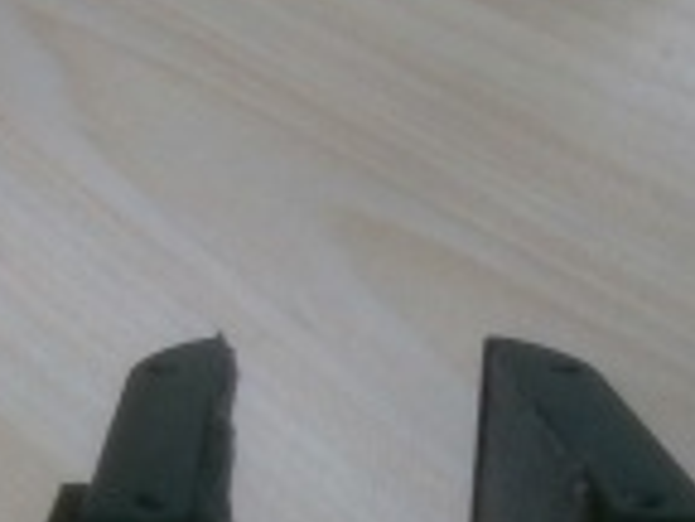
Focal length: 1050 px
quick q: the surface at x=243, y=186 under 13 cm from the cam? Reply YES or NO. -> NO
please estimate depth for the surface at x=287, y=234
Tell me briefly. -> The surface at x=287, y=234 lies at roughly 18.8 cm from the camera.
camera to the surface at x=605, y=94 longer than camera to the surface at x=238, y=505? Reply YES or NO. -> YES
